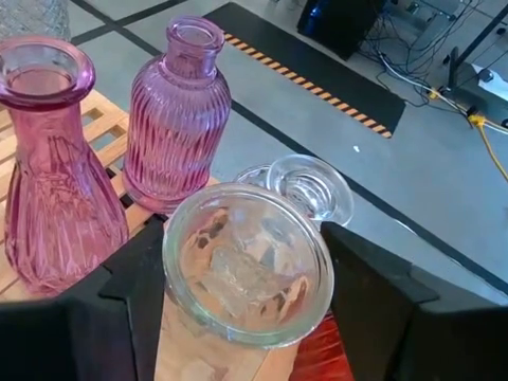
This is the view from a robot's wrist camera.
(1) A tool is carried from the pink vase at column 180, row 111 straight over to the small vase at column 17, row 17. Does it head right or left in the picture?
Solution: left
(2) Which side edge of the image does the pink vase at column 180, row 111 manage to be nearer to than the small vase at column 17, row 17, right or left?
Solution: right
(3) Suppose the gripper picks items starting from the bottom of the frame and working up. Which of the small vase at column 17, row 17 or the pink vase at column 180, row 111 does it pick first?
Solution: the pink vase
